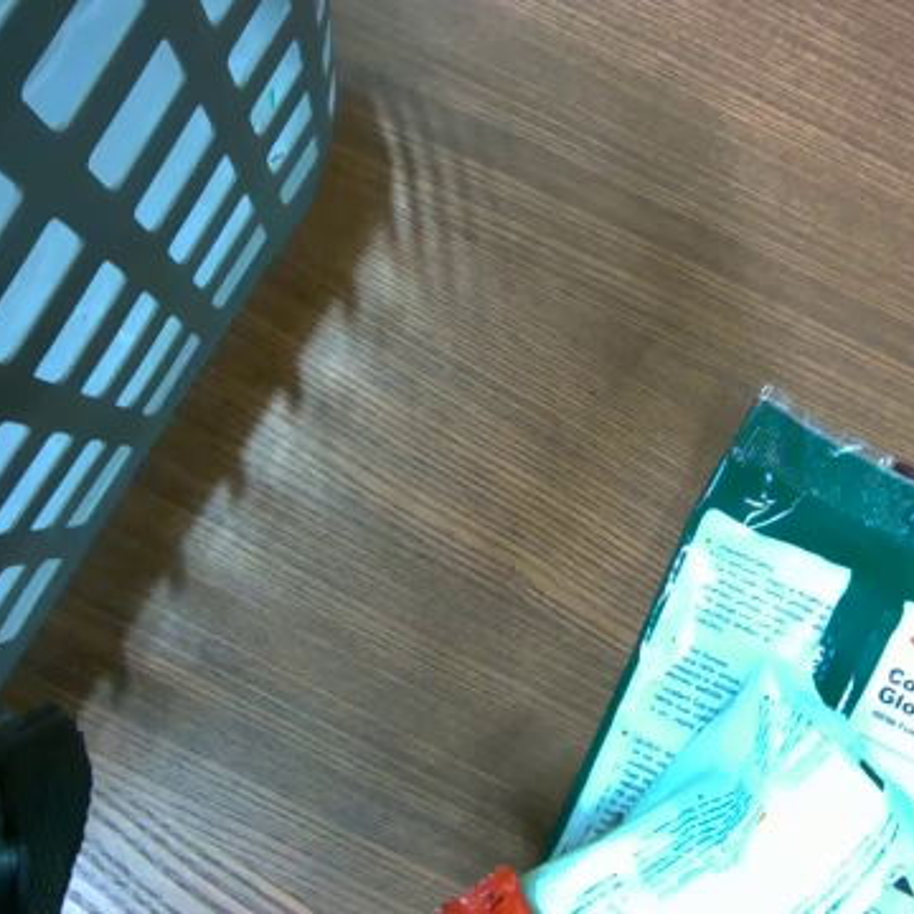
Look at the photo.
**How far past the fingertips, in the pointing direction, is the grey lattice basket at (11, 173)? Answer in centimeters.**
The grey lattice basket is 5.5 cm ahead.

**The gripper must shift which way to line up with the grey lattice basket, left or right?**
Looks like left.

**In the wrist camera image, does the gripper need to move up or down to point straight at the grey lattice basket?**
Shift up.

